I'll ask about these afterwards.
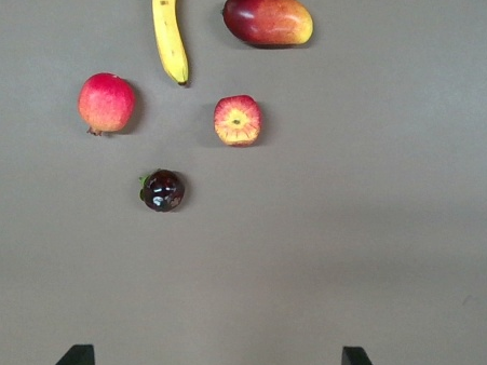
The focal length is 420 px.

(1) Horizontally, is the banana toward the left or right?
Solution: left
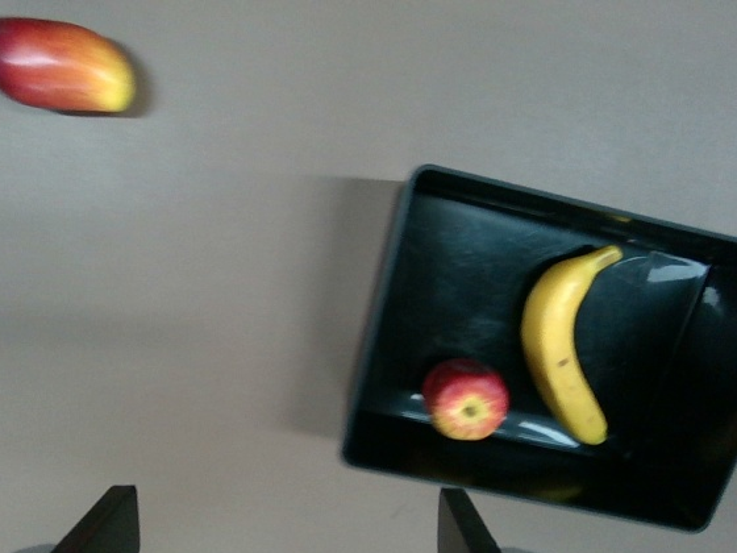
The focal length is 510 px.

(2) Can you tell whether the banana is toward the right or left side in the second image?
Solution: right
